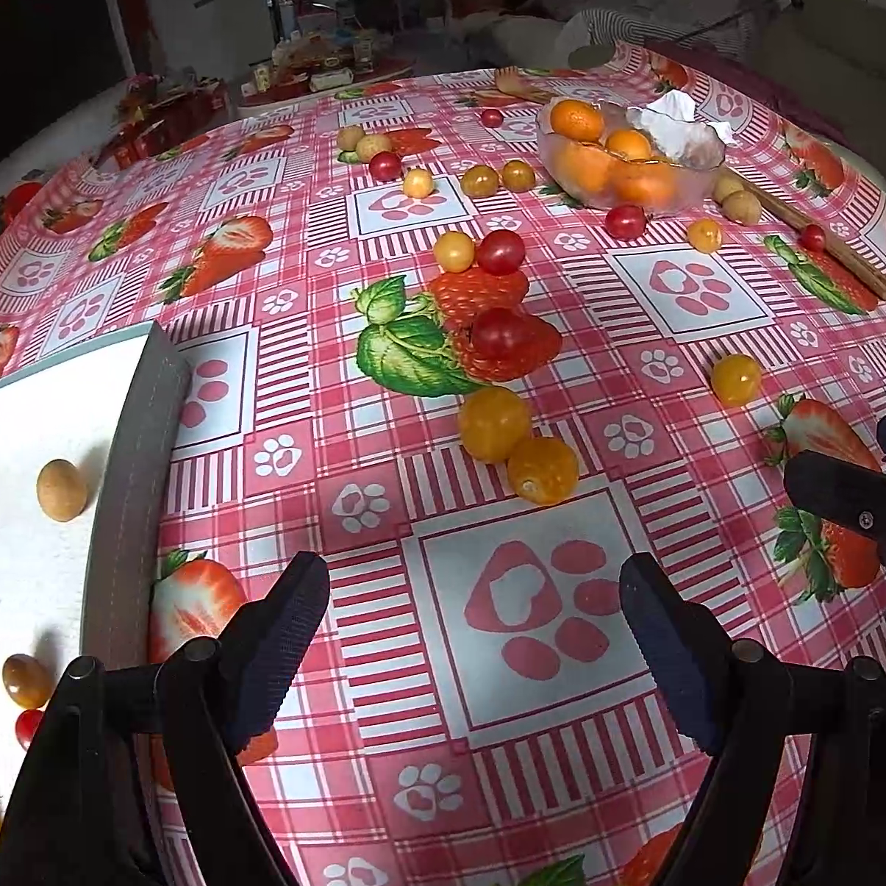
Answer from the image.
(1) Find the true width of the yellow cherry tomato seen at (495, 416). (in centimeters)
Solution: 2.4
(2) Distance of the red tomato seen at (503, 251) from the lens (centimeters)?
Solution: 19.9
